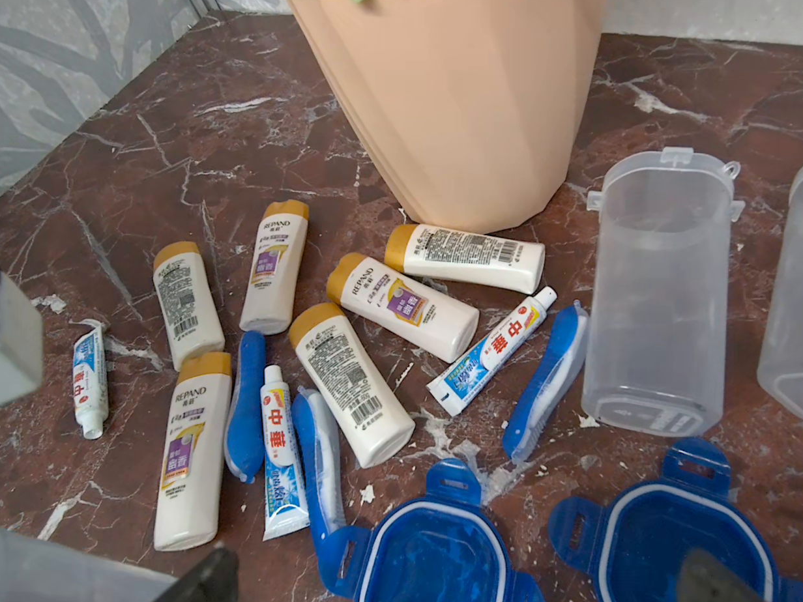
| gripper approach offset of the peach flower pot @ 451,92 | 0.201 m. |
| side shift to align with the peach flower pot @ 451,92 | 0.003 m left. |
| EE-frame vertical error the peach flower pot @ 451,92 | 0.083 m up. |
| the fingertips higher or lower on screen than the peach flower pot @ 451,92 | Lower. |
